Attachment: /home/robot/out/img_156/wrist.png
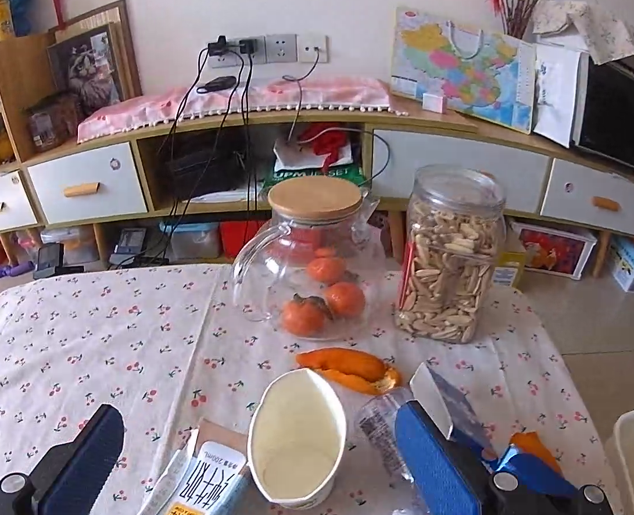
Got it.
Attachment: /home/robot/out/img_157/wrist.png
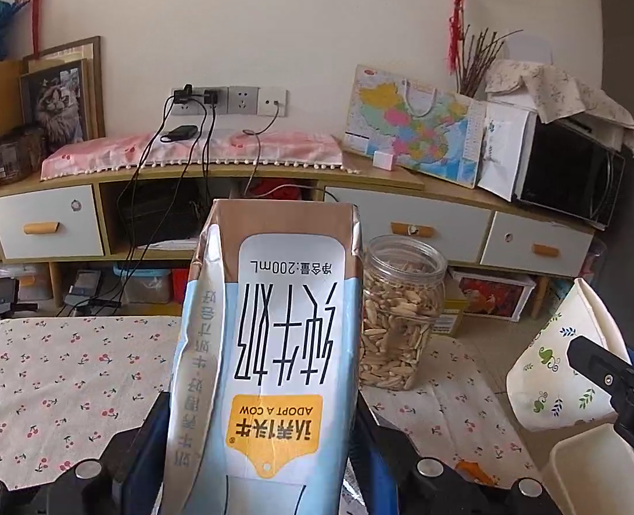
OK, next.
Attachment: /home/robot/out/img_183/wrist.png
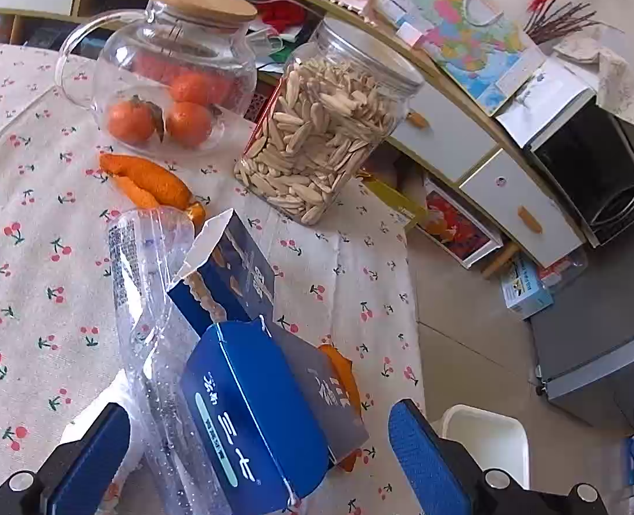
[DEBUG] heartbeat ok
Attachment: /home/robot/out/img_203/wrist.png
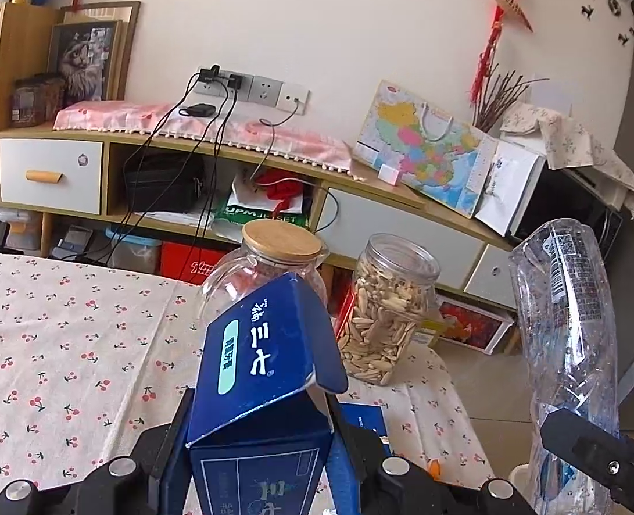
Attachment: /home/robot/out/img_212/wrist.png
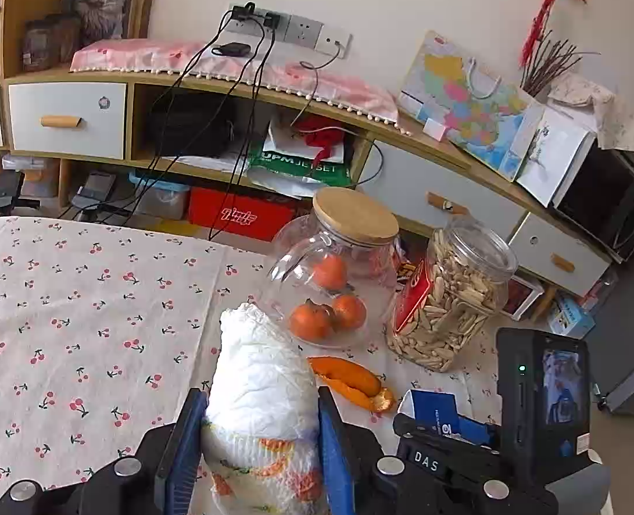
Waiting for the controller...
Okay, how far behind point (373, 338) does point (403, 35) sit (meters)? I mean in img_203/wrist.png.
Approx. 0.553m.
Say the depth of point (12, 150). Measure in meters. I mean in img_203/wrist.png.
Approx. 0.687m.
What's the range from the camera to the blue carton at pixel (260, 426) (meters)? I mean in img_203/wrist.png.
Approx. 0.082m.
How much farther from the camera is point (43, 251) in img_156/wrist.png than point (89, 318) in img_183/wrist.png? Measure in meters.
0.696m.
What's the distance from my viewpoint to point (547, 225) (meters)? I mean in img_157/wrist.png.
Approx. 0.938m.
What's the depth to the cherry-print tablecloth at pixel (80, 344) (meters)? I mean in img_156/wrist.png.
Approx. 0.317m.
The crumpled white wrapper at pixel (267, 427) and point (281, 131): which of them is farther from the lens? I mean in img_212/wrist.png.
Point (281, 131).
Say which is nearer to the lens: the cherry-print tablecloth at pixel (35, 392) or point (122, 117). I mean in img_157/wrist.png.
The cherry-print tablecloth at pixel (35, 392).
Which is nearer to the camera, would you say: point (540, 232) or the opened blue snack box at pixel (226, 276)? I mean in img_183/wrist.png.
The opened blue snack box at pixel (226, 276).
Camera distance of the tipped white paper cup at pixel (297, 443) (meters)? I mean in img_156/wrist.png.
Approx. 0.175m.
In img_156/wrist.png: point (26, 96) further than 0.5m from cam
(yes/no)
Yes.
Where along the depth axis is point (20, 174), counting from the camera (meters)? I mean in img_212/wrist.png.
Approx. 0.725m.
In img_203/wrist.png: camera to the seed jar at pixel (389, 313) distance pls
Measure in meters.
Approx. 0.367m.
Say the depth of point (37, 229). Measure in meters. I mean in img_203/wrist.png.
Approx. 0.836m.
